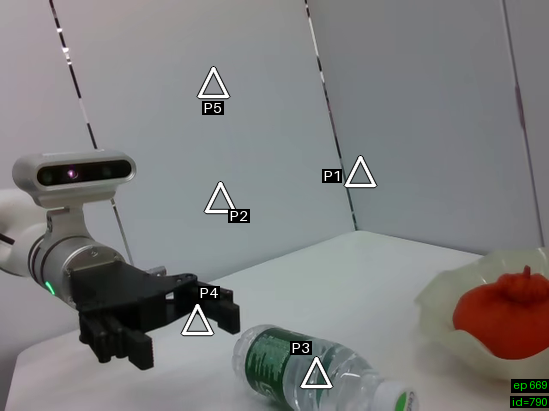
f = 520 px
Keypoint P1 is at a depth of 91.8cm.
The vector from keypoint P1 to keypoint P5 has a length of 29.6cm.
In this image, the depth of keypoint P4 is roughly 71.2cm.
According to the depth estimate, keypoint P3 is 39.3cm from the camera.
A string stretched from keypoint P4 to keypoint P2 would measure 24.7cm.
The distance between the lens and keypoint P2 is 89.0cm.
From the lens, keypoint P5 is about 86.2cm away.
